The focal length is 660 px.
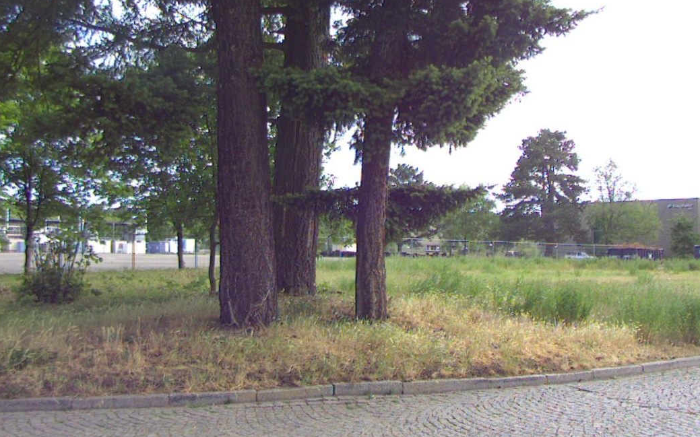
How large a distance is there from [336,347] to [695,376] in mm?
4573

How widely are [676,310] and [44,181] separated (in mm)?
22414

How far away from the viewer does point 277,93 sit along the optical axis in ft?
27.4

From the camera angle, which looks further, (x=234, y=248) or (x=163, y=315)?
(x=163, y=315)

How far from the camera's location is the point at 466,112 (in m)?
8.13

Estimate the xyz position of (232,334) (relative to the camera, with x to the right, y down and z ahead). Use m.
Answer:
(-1.52, 1.43, 8.41)

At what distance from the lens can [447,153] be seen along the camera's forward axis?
1070 centimetres

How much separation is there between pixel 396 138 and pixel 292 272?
13.2 ft

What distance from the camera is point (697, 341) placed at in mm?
11123

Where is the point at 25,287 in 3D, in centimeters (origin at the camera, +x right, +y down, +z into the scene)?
(-692, 141, 1360)

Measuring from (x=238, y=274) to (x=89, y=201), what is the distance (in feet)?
62.3

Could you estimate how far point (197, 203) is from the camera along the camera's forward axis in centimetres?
1460

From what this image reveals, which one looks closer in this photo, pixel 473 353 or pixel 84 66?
pixel 84 66

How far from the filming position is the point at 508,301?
14.1m

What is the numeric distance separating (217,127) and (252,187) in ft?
2.83

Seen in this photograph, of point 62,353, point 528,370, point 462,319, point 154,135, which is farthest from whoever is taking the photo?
point 462,319

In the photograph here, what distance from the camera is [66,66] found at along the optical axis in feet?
22.0

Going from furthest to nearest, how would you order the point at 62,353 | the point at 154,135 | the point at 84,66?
the point at 154,135, the point at 62,353, the point at 84,66

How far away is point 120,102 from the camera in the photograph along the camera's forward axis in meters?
7.26

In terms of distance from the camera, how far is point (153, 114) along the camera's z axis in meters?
8.05

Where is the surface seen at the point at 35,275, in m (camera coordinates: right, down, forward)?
(-6.64, 1.16, 13.48)

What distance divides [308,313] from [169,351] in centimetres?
325

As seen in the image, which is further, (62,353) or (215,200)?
(215,200)
